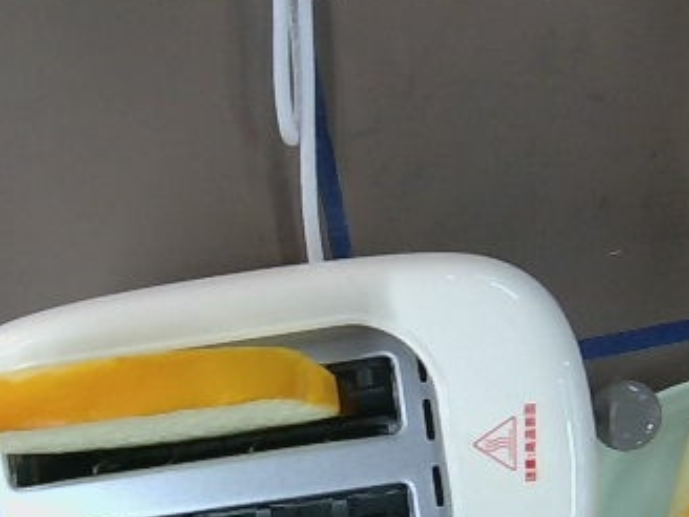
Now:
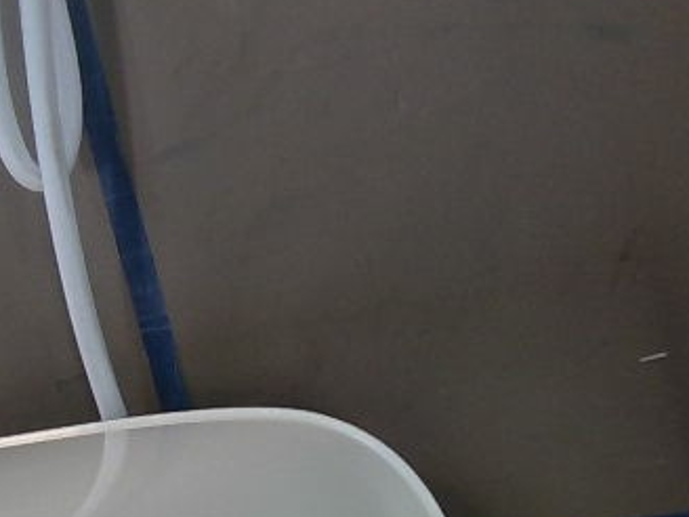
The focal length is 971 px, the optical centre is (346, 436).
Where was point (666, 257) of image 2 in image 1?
[621, 204]
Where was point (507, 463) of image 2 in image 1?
hidden
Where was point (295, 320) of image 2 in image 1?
[427, 230]
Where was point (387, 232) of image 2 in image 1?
[483, 184]
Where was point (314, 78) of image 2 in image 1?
[448, 103]
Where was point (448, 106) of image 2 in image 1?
[519, 124]
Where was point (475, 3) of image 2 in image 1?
[535, 76]
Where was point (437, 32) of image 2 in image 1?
[515, 88]
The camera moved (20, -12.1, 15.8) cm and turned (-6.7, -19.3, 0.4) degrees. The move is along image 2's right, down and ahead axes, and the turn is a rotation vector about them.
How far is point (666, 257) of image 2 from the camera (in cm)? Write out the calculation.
Match in image 1: (621, 204)
Lens distortion: small
Corrected for the turn = (621, 204) rotated by (6.7, 19.3, -0.4) degrees = (1048, 21)
Shift in x = 1048 - 666 = 382 px
Pixels from centre = 1048 - 346 = 702 px
Depth = (focal length * move right - pixels from centre * move ahead) / shift = (971 * 20 - 702 * 15.8) / 382 = (19420 - 11091.6) / 382 = 8328.4 / 382 = 21.8 cm
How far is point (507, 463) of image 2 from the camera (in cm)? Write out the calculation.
Match in image 1: hidden, so can't triangulate
Estimated depth ≈ 24.0 cm
